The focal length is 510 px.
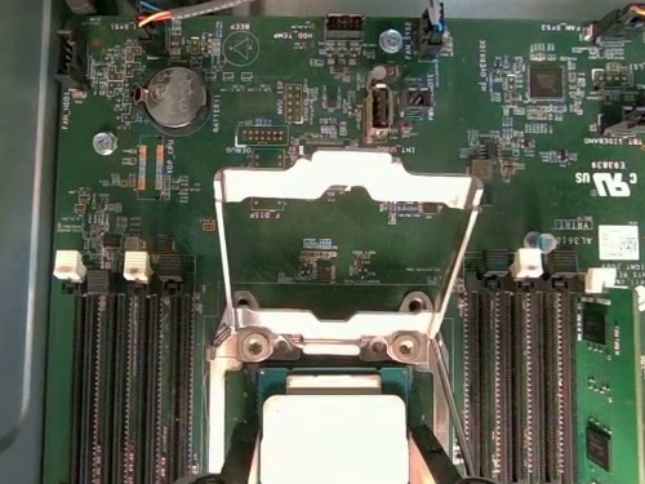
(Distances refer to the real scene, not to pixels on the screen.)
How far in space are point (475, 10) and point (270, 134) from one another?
0.09 meters

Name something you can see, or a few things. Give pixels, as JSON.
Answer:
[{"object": "cpu cover", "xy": [275, 177]}]

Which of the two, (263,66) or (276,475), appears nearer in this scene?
(276,475)

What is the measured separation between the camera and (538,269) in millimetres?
151

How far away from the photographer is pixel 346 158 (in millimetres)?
162

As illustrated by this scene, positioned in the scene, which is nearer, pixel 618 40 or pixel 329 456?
pixel 329 456

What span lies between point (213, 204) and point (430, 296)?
3.01 inches

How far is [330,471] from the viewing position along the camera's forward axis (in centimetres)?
14.6

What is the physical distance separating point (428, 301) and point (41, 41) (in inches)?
5.91

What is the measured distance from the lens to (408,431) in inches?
5.87

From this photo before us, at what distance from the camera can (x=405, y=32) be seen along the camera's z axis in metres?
0.17

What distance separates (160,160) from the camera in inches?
6.51

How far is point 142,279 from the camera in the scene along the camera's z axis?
149 millimetres

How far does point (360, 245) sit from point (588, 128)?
86 millimetres

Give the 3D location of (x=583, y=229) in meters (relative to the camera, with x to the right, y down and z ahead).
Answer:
(0.085, -0.004, 0.170)

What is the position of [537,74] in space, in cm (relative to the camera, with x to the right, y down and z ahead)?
(7.2, -5.6, 17.1)

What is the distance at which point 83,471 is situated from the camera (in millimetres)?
158
